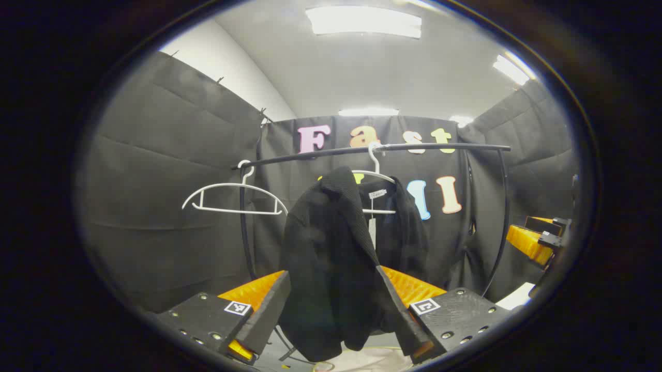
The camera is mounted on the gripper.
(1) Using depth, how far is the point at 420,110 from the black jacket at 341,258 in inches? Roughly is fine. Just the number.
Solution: 127
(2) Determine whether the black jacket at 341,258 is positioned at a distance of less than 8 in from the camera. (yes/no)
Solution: No.
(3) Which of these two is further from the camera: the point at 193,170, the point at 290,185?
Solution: point at 290,185
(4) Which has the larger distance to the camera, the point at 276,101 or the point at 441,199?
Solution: point at 276,101
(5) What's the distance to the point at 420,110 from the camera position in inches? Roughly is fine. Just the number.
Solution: 94
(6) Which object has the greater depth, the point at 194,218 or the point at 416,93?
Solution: point at 416,93
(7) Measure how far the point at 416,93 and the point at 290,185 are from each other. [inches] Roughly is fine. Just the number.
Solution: 103
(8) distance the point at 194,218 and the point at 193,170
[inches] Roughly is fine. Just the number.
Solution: 12
